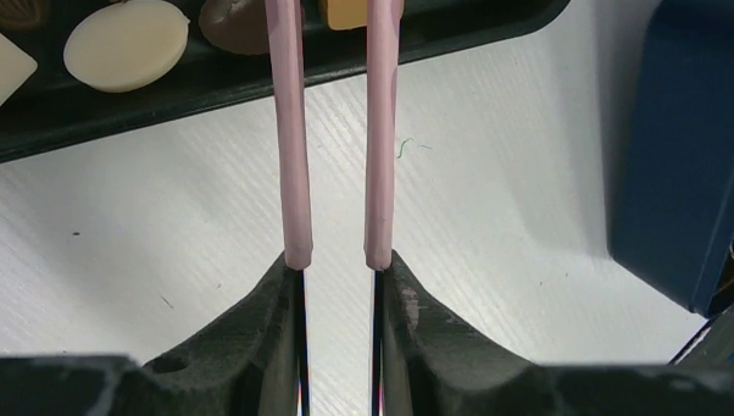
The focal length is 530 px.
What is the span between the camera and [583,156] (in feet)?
0.992

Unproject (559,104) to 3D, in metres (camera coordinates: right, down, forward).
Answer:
(0.101, -0.055, 0.280)

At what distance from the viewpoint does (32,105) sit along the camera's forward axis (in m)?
0.165

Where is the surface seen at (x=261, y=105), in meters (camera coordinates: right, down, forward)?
(-0.042, -0.041, 0.207)

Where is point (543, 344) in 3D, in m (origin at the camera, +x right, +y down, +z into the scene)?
(0.111, 0.086, 0.342)

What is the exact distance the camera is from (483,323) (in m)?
0.310

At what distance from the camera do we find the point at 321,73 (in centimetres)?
19.3

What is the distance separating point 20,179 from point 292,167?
0.122 meters

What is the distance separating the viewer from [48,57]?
16.7 centimetres

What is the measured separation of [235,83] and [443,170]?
11.7 centimetres

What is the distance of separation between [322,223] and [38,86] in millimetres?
122

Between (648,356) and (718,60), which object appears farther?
(648,356)

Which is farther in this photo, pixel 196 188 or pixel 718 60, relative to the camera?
pixel 718 60

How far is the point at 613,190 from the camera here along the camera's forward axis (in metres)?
0.324

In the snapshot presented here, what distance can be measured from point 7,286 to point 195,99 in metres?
0.098

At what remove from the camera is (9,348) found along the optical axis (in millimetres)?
193

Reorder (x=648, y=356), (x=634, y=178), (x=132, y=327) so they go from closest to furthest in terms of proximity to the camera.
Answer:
1. (x=132, y=327)
2. (x=634, y=178)
3. (x=648, y=356)

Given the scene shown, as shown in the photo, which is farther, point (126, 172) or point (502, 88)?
point (502, 88)

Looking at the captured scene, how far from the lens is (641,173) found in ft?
0.965

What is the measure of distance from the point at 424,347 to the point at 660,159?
0.249 m

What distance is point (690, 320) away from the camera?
419 mm

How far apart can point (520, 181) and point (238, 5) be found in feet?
0.576

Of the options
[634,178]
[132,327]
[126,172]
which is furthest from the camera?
[634,178]
